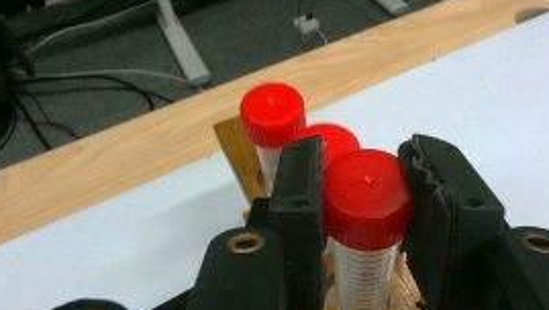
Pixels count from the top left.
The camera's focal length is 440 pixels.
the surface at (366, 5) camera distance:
160.1 cm
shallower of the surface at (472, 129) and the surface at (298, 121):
the surface at (298, 121)
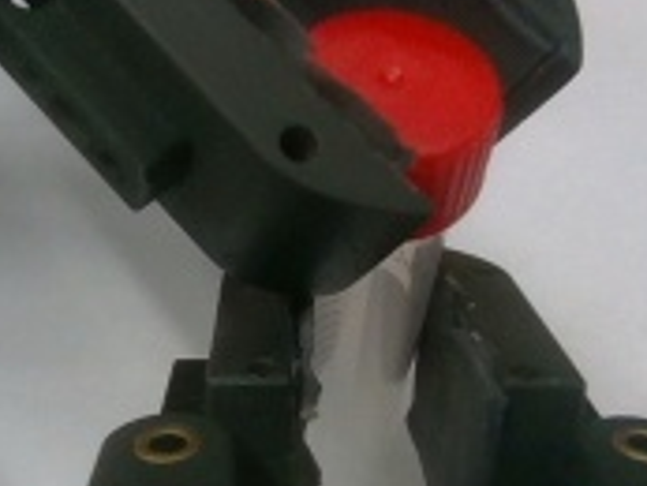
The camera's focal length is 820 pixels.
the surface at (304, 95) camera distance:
6.8 cm
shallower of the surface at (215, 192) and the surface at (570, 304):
the surface at (215, 192)
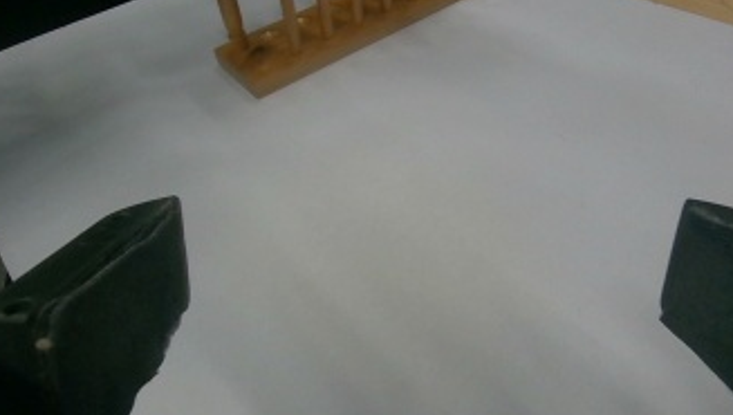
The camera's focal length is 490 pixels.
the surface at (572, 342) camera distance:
22.2 cm
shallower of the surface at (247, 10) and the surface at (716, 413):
the surface at (716, 413)
